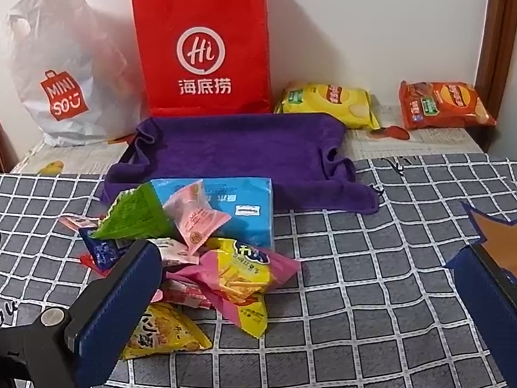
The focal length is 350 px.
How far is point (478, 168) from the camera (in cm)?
52.6
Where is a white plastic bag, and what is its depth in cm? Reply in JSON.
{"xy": [73, 77], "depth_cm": 50.0}
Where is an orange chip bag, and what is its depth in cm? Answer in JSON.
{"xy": [428, 103], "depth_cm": 65.6}
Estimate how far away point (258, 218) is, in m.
0.36
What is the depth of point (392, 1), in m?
0.63
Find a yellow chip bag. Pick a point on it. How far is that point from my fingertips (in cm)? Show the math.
Where the fingertips would meet: at (311, 239), depth ~ 12.9 cm
Yellow chip bag: at (349, 105), depth ~ 64.5 cm
Ahead = object depth - fingertip depth = 64.5 - 12.9 = 51.6 cm
Right of the fingertips ~ 7.6 cm
Down from the fingertips ~ -10.8 cm
Distance = sqrt(ahead**2 + right**2 + down**2) = sqrt(51.6**2 + 7.6**2 + (-10.8)**2) = 53.3 cm
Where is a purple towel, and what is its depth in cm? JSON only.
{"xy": [292, 151], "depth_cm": 56.0}
